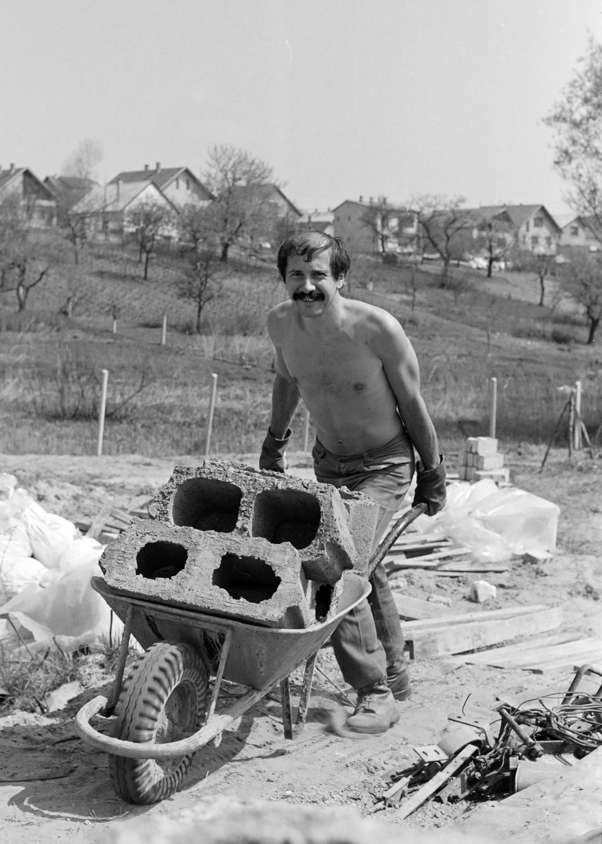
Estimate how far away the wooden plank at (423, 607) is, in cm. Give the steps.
Edges: (393, 597), (450, 612)
Actual span ≈ 38.8 cm
Apparent span = √((450 − 393)² + (612 − 597)²) = 59 px
Focal length ≈ 900 px
Distance = focal length × actual span ÷ apparent span = 900 × 38.8 ÷ 59 = 591.9 cm
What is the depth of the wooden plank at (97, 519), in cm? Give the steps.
Edges: (110, 501), (91, 537)
Actual span ≈ 34.4 cm
Apparent span = √((110 − 91)² + (537 − 501)²) = 41 px
Distance = focal length × actual span ÷ apparent span = 900 × 34.4 ÷ 41 = 755.1 cm
